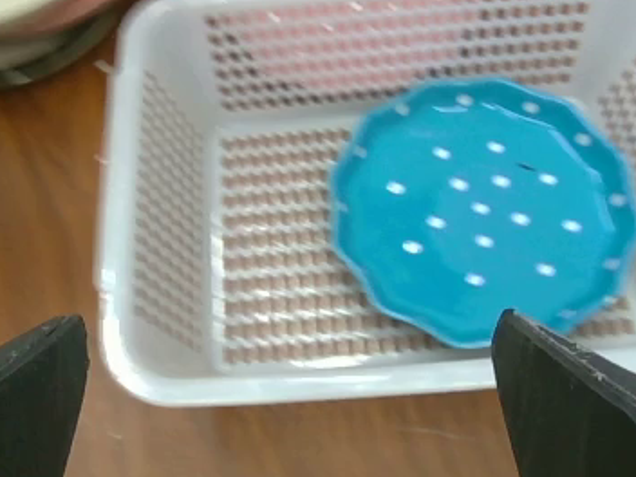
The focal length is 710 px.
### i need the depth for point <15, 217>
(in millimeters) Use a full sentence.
The camera sees point <15, 217> at a depth of 500 mm.

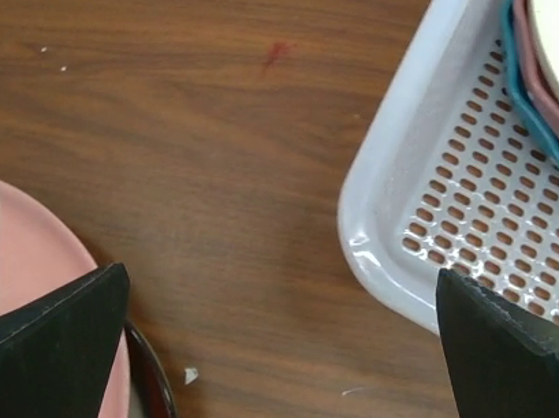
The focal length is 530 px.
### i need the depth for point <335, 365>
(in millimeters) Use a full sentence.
The camera sees point <335, 365> at a depth of 286 mm.

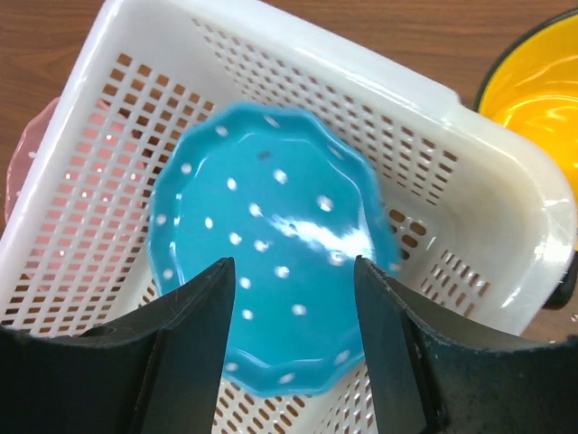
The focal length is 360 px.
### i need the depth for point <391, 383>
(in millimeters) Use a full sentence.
The camera sees point <391, 383> at a depth of 90 mm.

